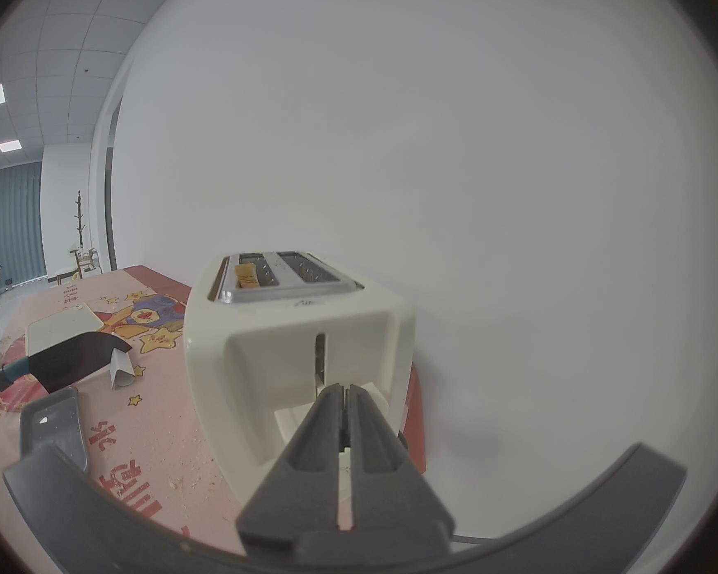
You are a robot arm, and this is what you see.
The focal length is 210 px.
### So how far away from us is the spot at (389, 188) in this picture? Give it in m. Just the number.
0.265

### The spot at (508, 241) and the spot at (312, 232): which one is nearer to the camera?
spot at (508, 241)

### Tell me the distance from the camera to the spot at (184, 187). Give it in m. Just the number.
0.439

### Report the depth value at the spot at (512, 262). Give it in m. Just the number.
0.229

